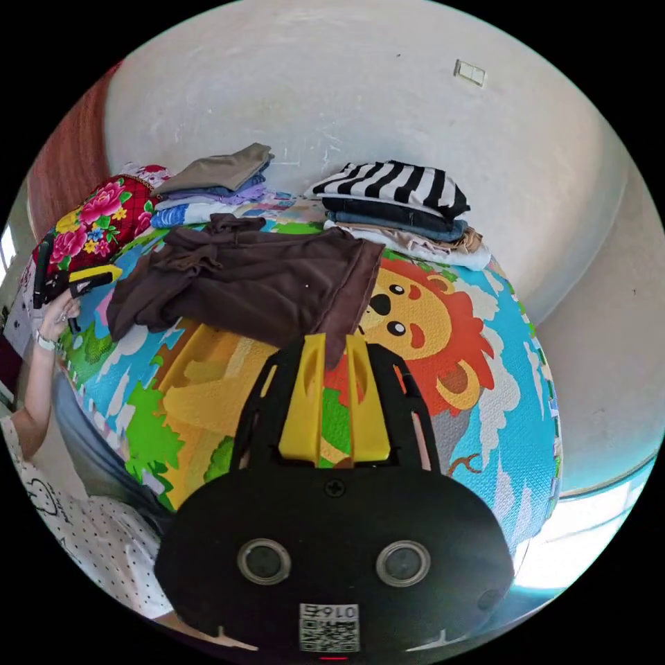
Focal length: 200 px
The photo places the point at [278, 440] at a depth of 61 millimetres.
For the point at [359, 192] versus the point at [445, 459], the deeper object is the point at [359, 192].
The straight-line distance between the point at [445, 459] and the point at [278, 440] is 244 millimetres.
The point at [460, 343] has a depth from the camera of 313 millimetres.
Relative to the camera, the point at [239, 378] sits at a depth of 252 millimetres.
Weighing the point at [244, 352] against the point at [487, 277] for camera distance, the nearer is the point at [244, 352].
Going straight from the point at [487, 277] to the point at [239, 378] covers 676 millimetres.
